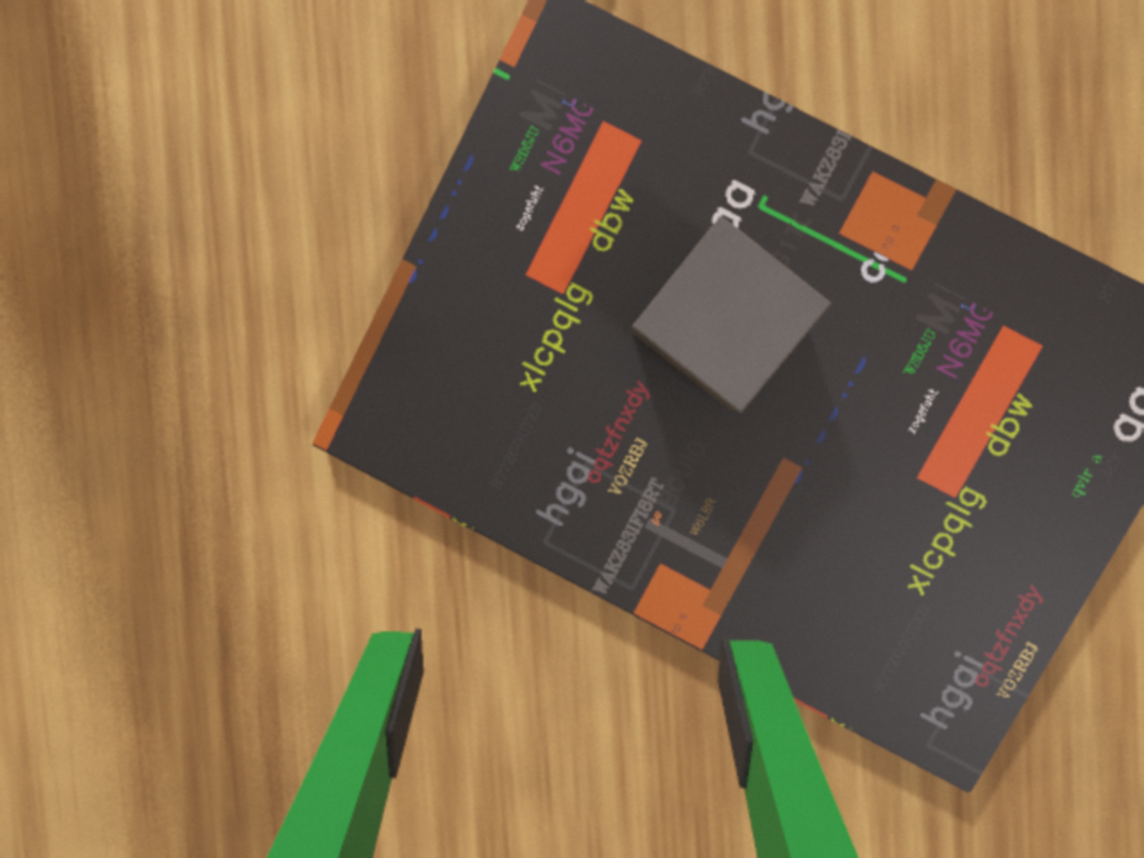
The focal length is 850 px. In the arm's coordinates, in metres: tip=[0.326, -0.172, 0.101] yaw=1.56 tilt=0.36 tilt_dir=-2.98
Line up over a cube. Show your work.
Cube: pixel (730, 315)
Going straight down, the gripper lands at: (601, 512)
Error right in the image ≈ 0.031 m
Error up in the image ≈ 0.055 m
Image right, in the arm's axes = (cos(yaw), sin(yaw)) = (cos(1.56), sin(1.56)) = (0.011, 1.000)
Image up, in the arm's axes = (-sin(yaw), cos(yaw)) = (-1.000, 0.011)
Move = error right · image right + error up · image up = 0.031 · (0.011, 1.000) + 0.055 · (-1.000, 0.011) = (-0.055, 0.032) m
Target = tip + move = (0.326, -0.172) + (-0.055, 0.032) = (0.271, -0.140) m
Length of the move = √((-0.055)² + 0.032²) = 0.064 m
Lined up before the move (within 0.02 m)? 0.064 ≥ 0.02, so no
